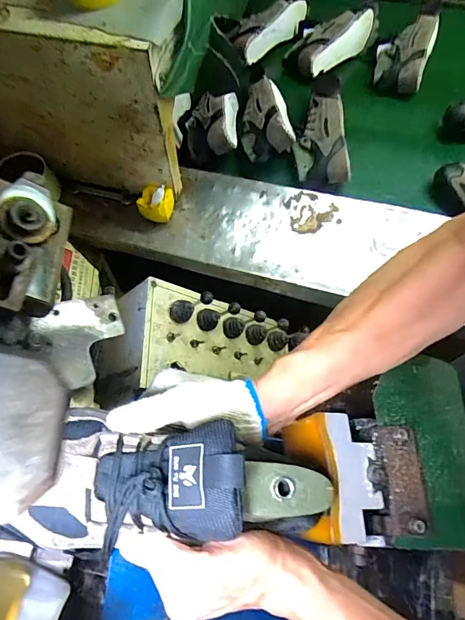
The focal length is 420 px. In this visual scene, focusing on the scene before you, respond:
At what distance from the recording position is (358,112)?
1.10 meters

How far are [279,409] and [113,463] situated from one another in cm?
14.5

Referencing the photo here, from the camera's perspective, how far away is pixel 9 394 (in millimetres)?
117

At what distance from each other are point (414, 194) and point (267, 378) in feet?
2.61

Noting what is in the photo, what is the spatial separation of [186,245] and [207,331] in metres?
0.20

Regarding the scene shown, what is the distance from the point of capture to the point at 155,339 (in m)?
0.68

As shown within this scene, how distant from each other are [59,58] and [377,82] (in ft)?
2.60

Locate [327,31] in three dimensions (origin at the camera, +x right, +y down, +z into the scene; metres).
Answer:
(0.234, -0.690, 1.064)

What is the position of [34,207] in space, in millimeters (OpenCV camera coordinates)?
(-153, -79, 316)

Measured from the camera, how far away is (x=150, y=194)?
85.8 centimetres

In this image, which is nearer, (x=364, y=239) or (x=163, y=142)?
(x=163, y=142)

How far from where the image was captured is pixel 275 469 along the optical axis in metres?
0.32

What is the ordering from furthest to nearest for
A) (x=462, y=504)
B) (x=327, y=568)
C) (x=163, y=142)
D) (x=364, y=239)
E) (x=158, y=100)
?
(x=364, y=239), (x=163, y=142), (x=158, y=100), (x=462, y=504), (x=327, y=568)

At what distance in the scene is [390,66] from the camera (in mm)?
1057

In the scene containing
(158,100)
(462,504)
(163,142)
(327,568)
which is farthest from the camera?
(163,142)

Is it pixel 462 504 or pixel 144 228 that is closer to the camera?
pixel 462 504

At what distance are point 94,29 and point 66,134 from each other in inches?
8.84

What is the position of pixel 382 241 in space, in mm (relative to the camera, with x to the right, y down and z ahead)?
(300, -138, 873)

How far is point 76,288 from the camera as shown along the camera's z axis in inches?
34.48

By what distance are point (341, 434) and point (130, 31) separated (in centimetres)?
64.6

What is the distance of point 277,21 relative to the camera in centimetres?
112.5

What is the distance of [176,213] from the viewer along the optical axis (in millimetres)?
902

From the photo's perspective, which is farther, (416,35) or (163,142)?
(416,35)
